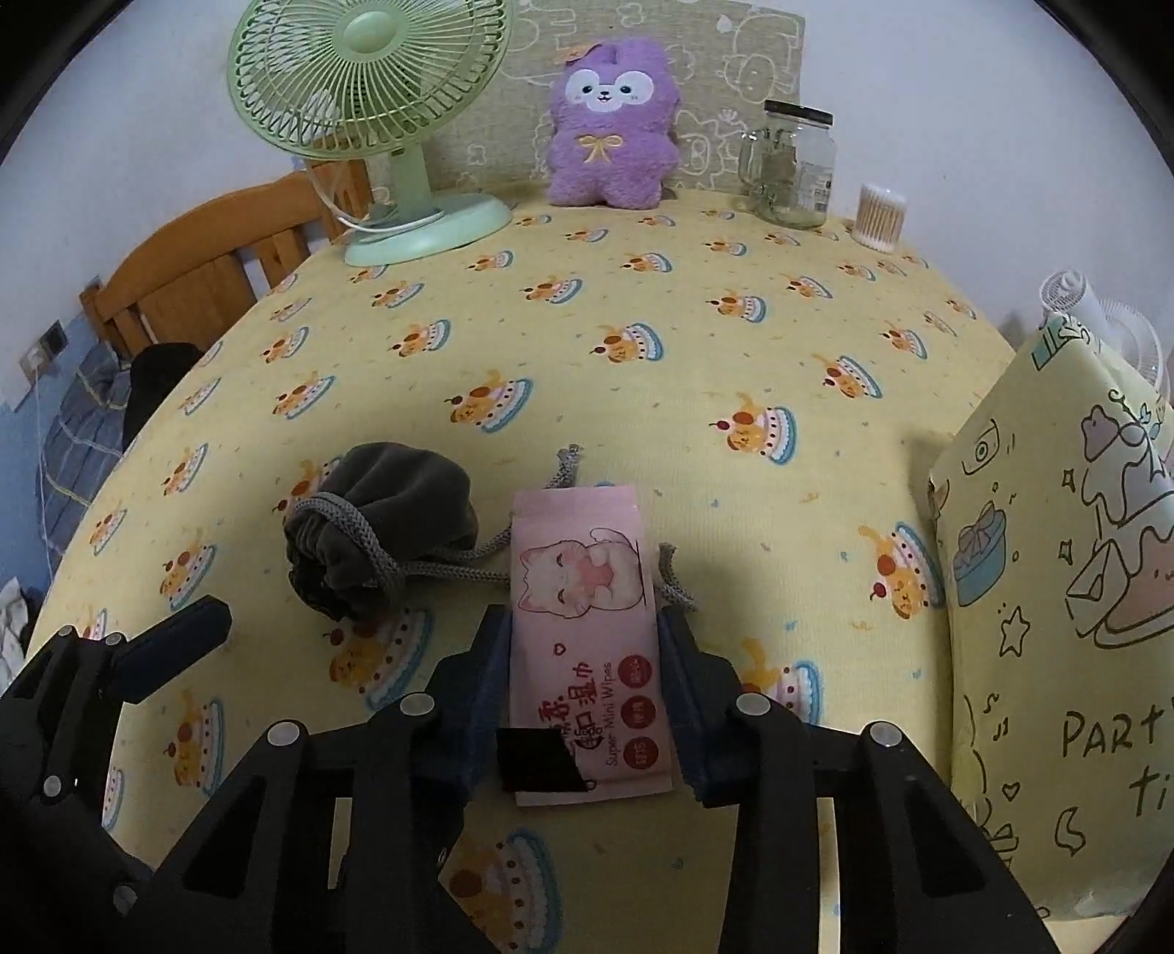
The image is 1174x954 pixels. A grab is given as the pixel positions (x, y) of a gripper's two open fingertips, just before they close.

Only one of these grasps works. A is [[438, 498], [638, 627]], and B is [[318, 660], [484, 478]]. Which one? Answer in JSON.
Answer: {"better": "B", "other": "finger_hits_object"}

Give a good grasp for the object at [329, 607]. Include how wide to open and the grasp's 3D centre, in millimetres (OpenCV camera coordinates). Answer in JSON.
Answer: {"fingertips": [[291, 633], [498, 481]], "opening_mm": 86, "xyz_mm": [-60, 16, 133]}

